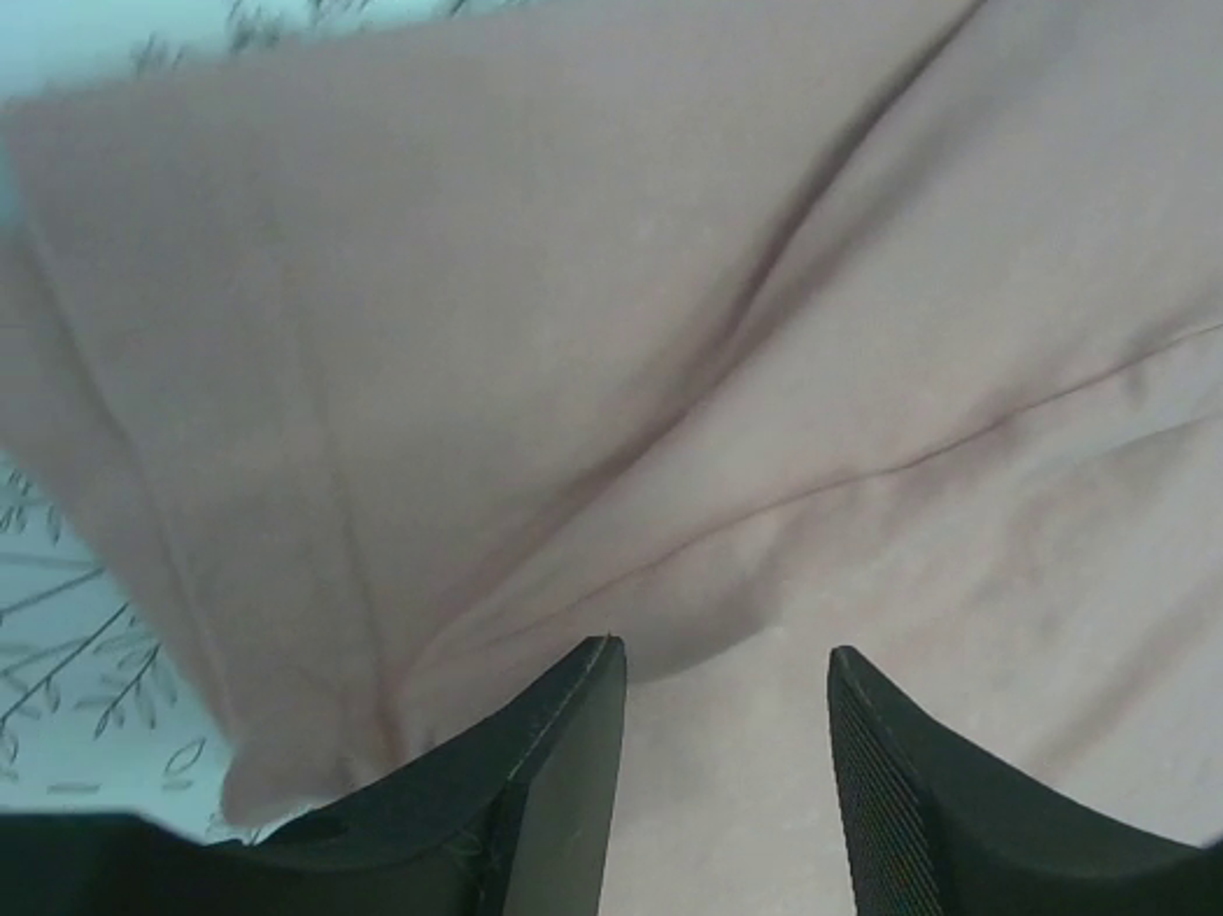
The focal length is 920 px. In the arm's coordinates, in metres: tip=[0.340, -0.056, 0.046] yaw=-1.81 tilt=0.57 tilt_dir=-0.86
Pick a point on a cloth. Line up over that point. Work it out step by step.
Cloth: at (1012, 339)
Where the gripper would land: (666, 584)
Offset right in the image ≈ 0.074 m
Offset up in the image ≈ 0.042 m
Image right, in the arm's axes = (cos(yaw), sin(yaw)) = (cos(-1.81), sin(-1.81)) = (-0.237, -0.972)
Image up, in the arm's axes = (-sin(yaw), cos(yaw)) = (0.972, -0.237)
Move = offset right × image right + offset up × image up = 0.074 × (-0.237, -0.972) + 0.042 × (0.972, -0.237) = (0.023, -0.082) m
New position = tip + move = (0.340, -0.056) + (0.023, -0.082) = (0.363, -0.138) m
Length of the move = √(0.023² + (-0.082)²) = 0.085 m
Lined up already (within 0.02 m)? 0.085 ≥ 0.02, so no
